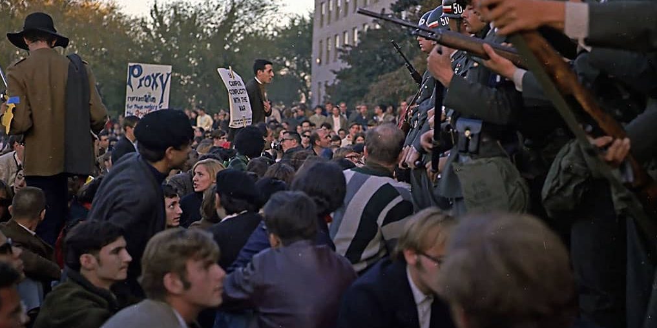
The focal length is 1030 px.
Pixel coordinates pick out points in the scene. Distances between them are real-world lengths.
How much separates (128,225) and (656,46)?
306 cm

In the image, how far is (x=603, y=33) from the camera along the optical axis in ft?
12.2

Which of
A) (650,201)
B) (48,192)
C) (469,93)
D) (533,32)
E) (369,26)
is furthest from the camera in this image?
(369,26)

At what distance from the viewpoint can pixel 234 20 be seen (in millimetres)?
61932

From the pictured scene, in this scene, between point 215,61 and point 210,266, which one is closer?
point 210,266

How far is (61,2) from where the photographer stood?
4252cm

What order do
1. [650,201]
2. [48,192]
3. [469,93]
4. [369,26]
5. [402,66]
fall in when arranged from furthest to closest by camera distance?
1. [369,26]
2. [402,66]
3. [48,192]
4. [469,93]
5. [650,201]

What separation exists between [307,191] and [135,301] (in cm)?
115

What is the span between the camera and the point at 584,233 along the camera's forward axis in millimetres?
5275

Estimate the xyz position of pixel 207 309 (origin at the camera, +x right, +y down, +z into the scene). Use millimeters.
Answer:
(-672, 811, 5715)

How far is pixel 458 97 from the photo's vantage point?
548 cm

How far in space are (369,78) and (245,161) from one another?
29.7m

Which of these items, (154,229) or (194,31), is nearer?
(154,229)

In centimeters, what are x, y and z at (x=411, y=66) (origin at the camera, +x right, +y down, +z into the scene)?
(84, -97, 1028)

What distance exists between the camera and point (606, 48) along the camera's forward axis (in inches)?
165

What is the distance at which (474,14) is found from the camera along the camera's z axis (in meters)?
6.00

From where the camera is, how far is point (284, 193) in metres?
5.11

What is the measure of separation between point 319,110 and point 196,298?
84.7 ft

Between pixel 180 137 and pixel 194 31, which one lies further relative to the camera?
pixel 194 31

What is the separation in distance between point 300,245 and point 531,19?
1912mm

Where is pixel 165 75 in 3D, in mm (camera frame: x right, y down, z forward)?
(-2407, -1298, 15122)

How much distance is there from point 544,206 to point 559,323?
2711 millimetres

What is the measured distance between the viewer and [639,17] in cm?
377
